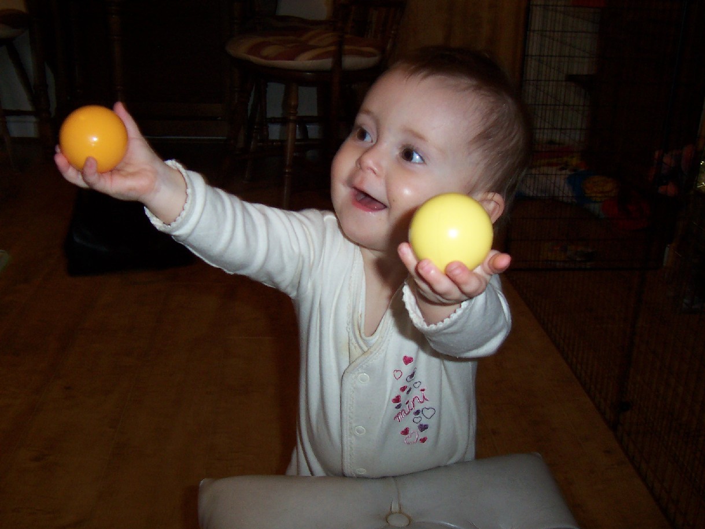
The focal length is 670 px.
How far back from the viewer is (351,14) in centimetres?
273

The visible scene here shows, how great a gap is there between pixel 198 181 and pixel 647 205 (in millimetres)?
2196

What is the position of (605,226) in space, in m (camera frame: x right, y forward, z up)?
(0.99, 2.63, 0.15)

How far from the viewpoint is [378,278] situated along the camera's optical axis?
92cm

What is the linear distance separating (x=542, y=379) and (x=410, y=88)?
42.7 inches

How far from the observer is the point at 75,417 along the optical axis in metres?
1.48

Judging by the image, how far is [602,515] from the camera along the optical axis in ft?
4.21

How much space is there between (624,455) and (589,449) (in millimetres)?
73

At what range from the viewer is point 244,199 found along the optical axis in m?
2.76

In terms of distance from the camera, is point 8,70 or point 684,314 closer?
point 684,314

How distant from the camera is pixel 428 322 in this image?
2.30ft

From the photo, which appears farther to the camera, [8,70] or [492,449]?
[8,70]

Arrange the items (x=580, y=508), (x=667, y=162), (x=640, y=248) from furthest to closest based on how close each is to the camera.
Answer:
(x=640, y=248) → (x=667, y=162) → (x=580, y=508)

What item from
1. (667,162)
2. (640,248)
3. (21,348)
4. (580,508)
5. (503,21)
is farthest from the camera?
(503,21)

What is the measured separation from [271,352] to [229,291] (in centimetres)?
37

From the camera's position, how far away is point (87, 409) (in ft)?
4.96

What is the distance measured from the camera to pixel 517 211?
2789mm

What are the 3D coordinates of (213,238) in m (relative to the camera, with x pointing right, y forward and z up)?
(-0.16, 0.77, 0.03)

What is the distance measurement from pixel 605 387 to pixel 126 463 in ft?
3.66

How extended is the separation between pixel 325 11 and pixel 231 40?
876 mm

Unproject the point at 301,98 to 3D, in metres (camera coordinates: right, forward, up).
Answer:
(-0.27, 3.53, 0.87)

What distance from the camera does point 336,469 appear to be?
0.96 metres

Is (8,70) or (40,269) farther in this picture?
(8,70)
